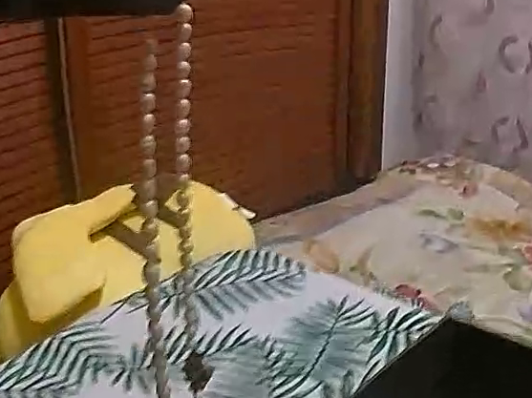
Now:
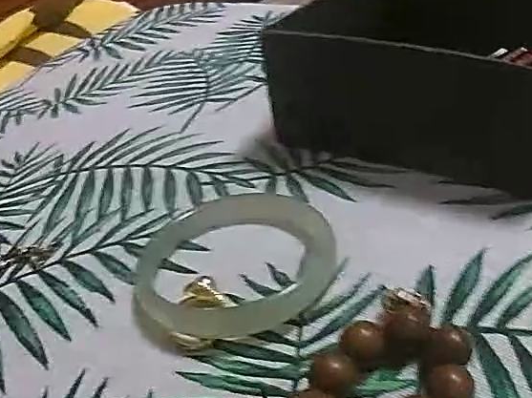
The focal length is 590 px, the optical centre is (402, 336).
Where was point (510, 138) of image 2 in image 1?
out of view
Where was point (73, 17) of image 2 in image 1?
[172, 202]
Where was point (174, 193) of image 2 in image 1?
out of view
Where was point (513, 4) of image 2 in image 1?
out of view
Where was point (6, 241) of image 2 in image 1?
out of view
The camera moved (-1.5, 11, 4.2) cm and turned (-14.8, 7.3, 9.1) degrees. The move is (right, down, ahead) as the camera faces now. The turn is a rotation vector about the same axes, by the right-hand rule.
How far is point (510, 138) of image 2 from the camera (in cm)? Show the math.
Same point in image 1: out of view, so can't triangulate
Estimated depth ≈ 21.0 cm
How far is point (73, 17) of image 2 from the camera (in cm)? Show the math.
Same point in image 1: (172, 202)
Lens distortion: too large to triangulate
Estimated depth ≈ 60.6 cm
